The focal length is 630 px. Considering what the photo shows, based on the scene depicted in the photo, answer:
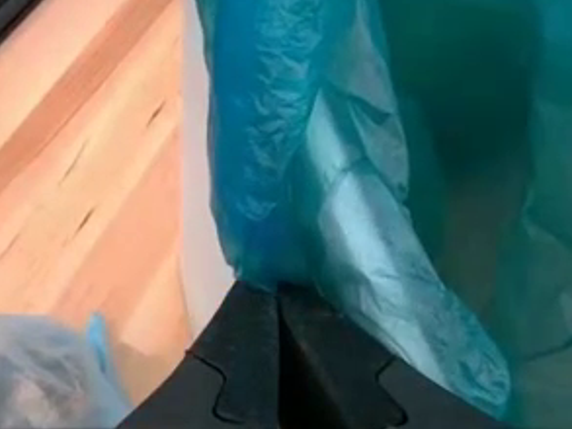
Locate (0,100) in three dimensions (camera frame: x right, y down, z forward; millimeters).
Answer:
(-191, -77, 406)

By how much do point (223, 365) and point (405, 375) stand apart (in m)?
0.020

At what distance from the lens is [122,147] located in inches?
16.09

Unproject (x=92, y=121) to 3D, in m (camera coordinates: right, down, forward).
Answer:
(-0.130, -0.062, 0.413)

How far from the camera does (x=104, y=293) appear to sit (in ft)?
1.192

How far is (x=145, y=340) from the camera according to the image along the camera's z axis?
1.168ft

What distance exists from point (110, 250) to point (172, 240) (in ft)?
0.126

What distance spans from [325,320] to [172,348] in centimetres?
28.5

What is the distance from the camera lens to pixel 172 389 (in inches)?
2.63

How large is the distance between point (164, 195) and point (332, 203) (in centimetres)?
31.7

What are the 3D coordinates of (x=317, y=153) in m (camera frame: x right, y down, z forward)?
(0.004, -0.009, 0.095)

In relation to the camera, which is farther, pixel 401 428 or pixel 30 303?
pixel 30 303

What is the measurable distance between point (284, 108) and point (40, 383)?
21.7 centimetres

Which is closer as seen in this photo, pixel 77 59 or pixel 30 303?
pixel 30 303

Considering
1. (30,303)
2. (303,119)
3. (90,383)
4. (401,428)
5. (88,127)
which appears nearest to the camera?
(401,428)

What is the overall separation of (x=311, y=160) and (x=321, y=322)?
0.024m

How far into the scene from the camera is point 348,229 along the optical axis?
9.3 centimetres

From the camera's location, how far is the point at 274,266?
0.330 ft

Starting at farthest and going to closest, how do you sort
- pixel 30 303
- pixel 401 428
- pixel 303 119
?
pixel 30 303
pixel 303 119
pixel 401 428

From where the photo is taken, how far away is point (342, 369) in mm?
73

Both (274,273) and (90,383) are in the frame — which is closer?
(274,273)

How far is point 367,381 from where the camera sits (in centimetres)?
7.1

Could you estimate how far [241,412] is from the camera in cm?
6.3
